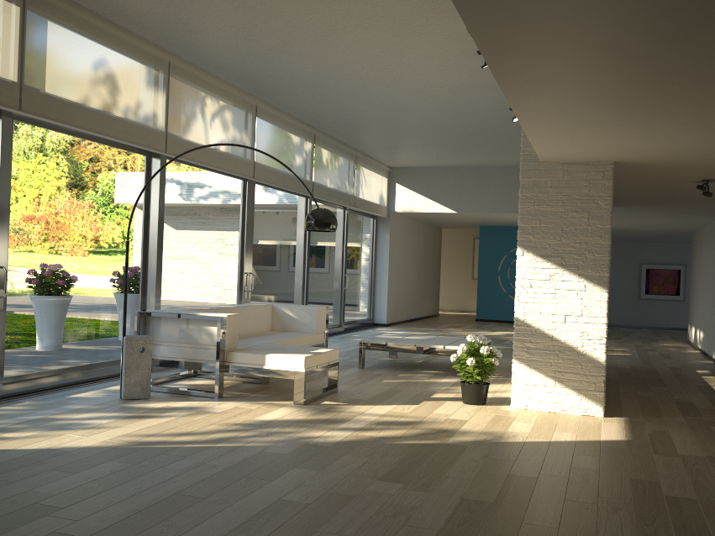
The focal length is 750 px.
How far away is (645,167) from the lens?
5.99 metres

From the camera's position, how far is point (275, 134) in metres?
9.38

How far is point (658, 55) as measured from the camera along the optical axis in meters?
3.03

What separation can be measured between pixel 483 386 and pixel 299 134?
5.29m

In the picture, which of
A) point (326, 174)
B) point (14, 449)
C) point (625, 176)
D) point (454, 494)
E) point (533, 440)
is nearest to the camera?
point (454, 494)

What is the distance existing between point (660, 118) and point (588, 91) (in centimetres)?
78

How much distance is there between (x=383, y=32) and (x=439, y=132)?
442 cm

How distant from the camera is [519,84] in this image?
140 inches

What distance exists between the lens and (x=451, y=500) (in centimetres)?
344

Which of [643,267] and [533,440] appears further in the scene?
[643,267]

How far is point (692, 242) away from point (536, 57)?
11451mm

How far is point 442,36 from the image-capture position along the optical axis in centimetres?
633

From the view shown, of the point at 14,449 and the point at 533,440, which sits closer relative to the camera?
the point at 14,449

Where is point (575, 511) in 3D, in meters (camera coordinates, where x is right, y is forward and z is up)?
(0.98, 3.37, -1.09)

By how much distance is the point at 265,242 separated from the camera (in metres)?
9.39

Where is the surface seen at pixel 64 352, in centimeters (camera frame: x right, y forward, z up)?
(-241, 605, -69)

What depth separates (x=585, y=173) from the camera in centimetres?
578

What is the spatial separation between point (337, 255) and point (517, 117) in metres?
8.02

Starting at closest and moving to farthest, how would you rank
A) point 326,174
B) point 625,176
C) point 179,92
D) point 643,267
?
point 625,176, point 179,92, point 326,174, point 643,267

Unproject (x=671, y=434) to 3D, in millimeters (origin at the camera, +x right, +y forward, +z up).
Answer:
(2160, 5174, -1147)

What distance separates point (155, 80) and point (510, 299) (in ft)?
38.2

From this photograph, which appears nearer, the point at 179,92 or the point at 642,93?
the point at 642,93

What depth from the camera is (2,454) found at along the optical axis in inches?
153
